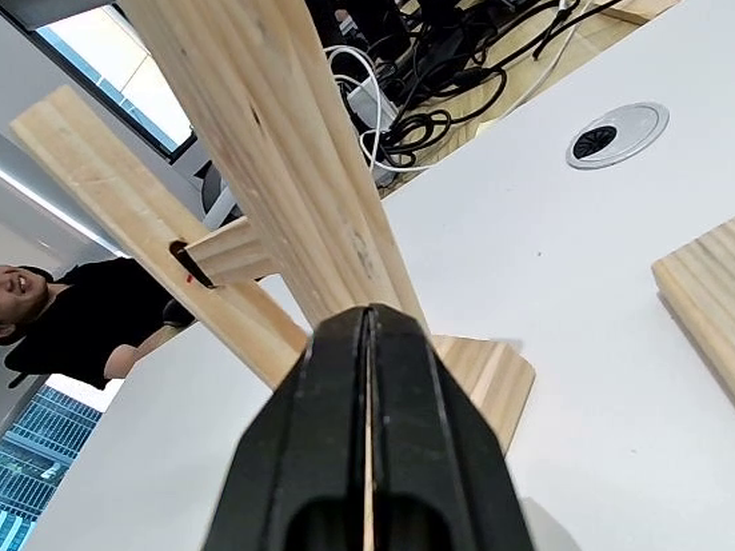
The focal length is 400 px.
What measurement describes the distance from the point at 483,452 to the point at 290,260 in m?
0.09

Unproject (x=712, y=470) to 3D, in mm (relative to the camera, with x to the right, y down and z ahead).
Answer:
(110, 62, 126)

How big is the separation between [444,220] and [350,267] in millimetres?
211

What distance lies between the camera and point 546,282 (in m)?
0.22

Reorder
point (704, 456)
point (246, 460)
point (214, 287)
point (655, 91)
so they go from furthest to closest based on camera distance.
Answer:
point (655, 91) > point (214, 287) > point (704, 456) > point (246, 460)

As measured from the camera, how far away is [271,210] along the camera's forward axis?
0.390 feet

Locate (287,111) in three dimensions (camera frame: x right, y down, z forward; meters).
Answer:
(-0.022, -0.045, 0.112)

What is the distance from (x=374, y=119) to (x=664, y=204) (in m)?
0.39

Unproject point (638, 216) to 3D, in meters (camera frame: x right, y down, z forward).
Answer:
(0.139, -0.030, 0.209)

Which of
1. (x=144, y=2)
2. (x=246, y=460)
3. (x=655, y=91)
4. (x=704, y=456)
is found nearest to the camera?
(x=246, y=460)

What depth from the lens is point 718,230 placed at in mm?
157

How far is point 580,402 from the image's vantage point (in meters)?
0.17

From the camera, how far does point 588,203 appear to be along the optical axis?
0.779 ft

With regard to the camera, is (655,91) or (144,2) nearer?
(144,2)

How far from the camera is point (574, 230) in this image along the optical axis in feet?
0.76

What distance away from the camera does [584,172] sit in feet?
0.84

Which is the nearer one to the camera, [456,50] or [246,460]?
[246,460]

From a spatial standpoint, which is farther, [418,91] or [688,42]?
[418,91]

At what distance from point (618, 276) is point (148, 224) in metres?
0.23

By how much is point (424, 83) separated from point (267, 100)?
21.04 inches

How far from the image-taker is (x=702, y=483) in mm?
126

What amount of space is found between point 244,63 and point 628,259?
188 mm

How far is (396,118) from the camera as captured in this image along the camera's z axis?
0.53 meters
